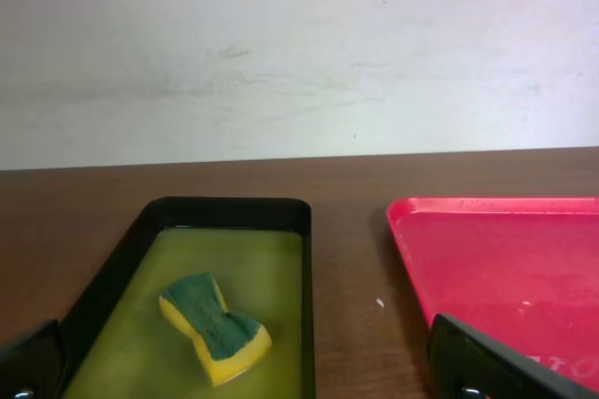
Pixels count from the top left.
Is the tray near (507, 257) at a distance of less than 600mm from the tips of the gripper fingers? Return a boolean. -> True
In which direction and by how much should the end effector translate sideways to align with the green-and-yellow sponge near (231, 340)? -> That's 0.012m left.
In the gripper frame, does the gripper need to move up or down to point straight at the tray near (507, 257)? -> Shift down.
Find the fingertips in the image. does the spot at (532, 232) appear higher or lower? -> In the image, the spot at (532, 232) appears higher than the fingertips.
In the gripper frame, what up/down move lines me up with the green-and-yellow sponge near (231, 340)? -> Move 0.133m down.
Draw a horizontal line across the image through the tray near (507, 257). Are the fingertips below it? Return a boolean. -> True.
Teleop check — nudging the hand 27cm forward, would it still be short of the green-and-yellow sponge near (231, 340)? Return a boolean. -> False
